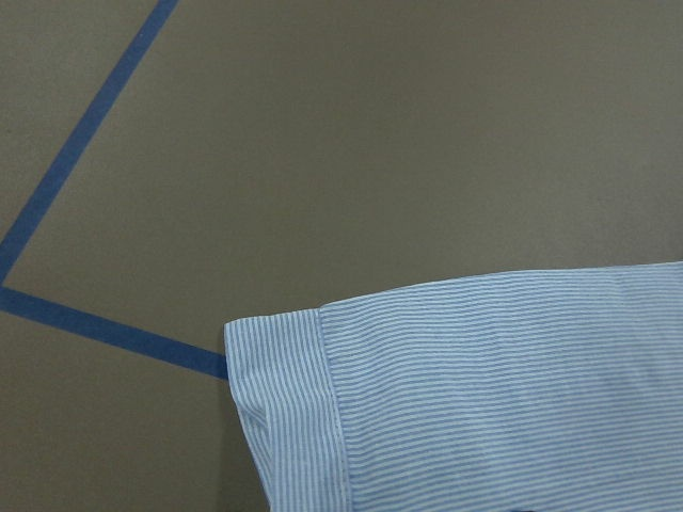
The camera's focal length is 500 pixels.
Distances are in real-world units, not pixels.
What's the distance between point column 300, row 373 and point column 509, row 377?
The distance separating point column 300, row 373 and point column 509, row 377 is roughly 4.0 inches.
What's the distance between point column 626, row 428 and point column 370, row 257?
The distance separating point column 626, row 428 and point column 370, row 257 is roughly 5.9 inches.
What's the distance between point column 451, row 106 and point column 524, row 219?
The distance separating point column 451, row 106 and point column 524, row 219 is roughly 3.3 inches.
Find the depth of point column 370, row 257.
The camera sees point column 370, row 257 at a depth of 10.1 inches.
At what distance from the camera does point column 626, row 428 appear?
From where the picture was taken, point column 626, row 428 is about 9.5 inches away.
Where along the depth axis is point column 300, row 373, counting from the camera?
The distance between the camera and point column 300, row 373 comes out to 8.7 inches.
